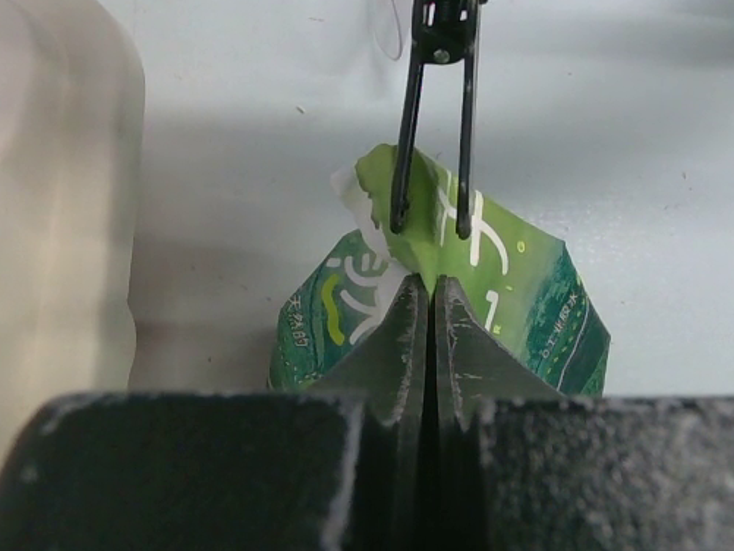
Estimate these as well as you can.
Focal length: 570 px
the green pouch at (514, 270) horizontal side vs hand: right
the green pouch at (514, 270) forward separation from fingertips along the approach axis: 2.0 cm
